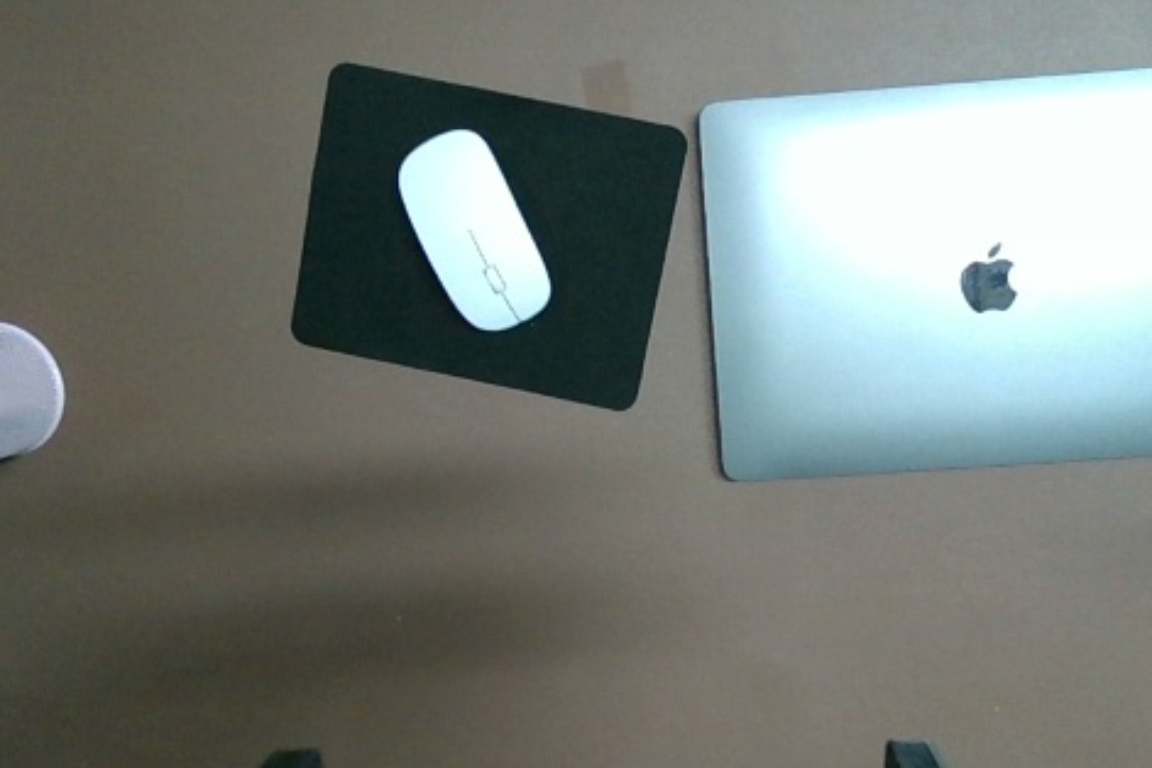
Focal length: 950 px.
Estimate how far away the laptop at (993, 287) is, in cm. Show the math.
Real span ≈ 21.0 cm
Endpoints: (981, 83), (1005, 464)
Span in pixels = √((1005 - 981)² + (464 - 83)²) = 382 px
Distance from the camera = focal length · real span / span in pixels = 950 · 21.0 / 382 = 52.2 cm
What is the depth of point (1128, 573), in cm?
54.6
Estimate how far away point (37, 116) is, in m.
0.543
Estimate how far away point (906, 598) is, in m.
0.555
